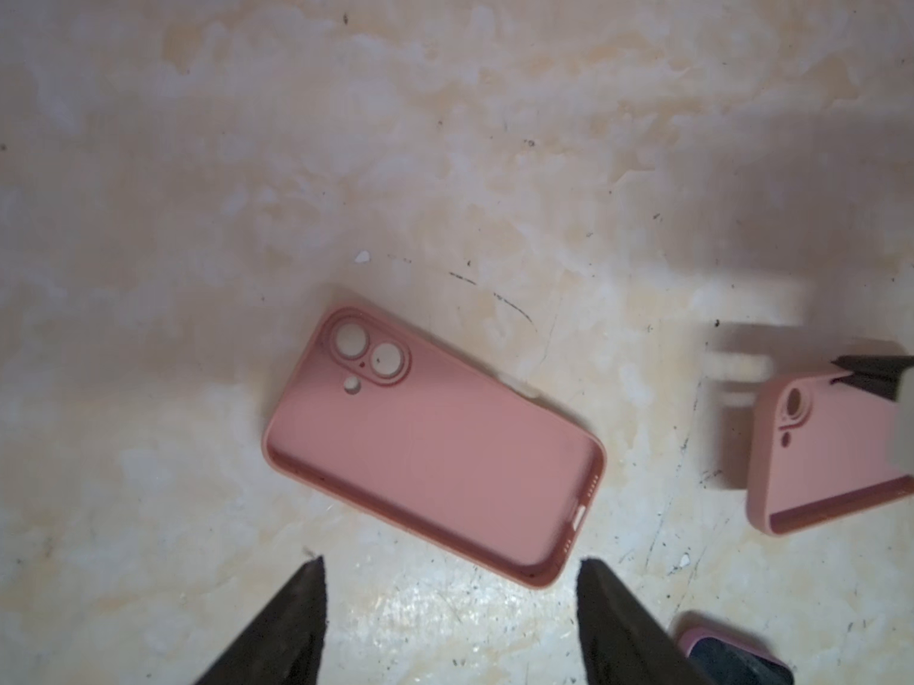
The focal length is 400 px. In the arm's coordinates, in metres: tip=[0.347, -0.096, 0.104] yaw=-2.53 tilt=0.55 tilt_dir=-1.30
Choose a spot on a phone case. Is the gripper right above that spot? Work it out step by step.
Phone case: pixel (422, 442)
Where the gripper would land: (407, 483)
Gap right in the image ~ 0.006 m
Gap up in the image ~ 0.018 m
Image right, in the arm's axes = (cos(yaw), sin(yaw)) = (cos(-2.53), sin(-2.53)) = (-0.819, -0.574)
Image up, in the arm's axes = (-sin(yaw), cos(yaw)) = (0.574, -0.819)
Move = gap right * image right + gap up * image up = 0.006 * (-0.819, -0.574) + 0.018 * (0.574, -0.819) = (0.005, -0.018) m
Goal = tip + move = (0.347, -0.096) + (0.005, -0.018) = (0.352, -0.114) m
Distance to move = sqrt(0.005**2 + (-0.018)**2) = 0.019 m
Lined up (within 0.02 m)? 0.019 < 0.02, so yes
